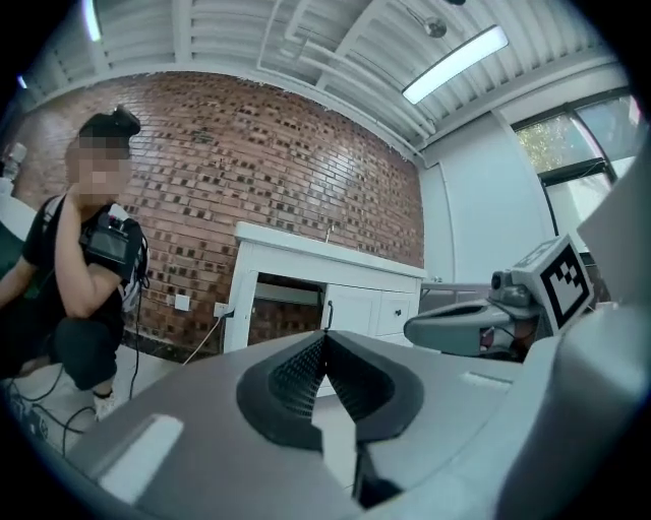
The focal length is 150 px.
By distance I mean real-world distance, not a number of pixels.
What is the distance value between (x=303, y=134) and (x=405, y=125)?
172.3 cm

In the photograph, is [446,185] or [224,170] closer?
[224,170]

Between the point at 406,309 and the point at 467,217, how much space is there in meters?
1.436

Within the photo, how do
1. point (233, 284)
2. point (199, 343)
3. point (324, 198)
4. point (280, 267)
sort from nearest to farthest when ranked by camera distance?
point (233, 284)
point (280, 267)
point (199, 343)
point (324, 198)

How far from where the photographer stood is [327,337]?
0.323ft

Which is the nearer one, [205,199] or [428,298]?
[205,199]

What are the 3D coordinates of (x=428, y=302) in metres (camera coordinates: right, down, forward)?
(1.136, 0.490, 1.488)

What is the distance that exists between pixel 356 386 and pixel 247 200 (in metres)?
1.075

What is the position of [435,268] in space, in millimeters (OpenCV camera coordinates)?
(1300, 125, 1599)

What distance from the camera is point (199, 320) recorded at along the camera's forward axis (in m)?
0.704

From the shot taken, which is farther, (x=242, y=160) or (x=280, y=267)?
(x=242, y=160)

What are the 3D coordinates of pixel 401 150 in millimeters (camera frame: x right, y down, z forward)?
(1090, -1571, 1838)

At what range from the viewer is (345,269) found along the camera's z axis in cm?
63.2

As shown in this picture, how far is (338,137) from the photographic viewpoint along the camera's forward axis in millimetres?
1302

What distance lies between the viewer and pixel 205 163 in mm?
764

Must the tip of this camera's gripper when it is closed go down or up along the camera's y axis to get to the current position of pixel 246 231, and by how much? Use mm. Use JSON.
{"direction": "up", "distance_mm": 137}

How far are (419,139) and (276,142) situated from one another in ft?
7.194

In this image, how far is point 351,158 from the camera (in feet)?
4.413

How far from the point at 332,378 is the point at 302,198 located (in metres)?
1.128

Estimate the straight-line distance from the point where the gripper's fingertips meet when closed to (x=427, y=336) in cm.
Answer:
9.3

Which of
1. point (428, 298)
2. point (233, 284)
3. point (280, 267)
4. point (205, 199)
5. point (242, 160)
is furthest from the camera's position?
point (428, 298)

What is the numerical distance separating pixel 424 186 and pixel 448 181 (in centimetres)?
35.7

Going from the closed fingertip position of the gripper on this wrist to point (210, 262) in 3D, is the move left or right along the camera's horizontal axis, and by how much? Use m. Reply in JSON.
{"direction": "left", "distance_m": 0.687}

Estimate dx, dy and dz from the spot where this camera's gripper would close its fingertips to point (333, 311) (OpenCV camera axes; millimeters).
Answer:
(19, 158, 480)

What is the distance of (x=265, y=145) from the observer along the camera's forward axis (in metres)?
0.964

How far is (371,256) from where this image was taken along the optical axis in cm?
65.2

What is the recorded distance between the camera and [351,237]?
49.27 inches
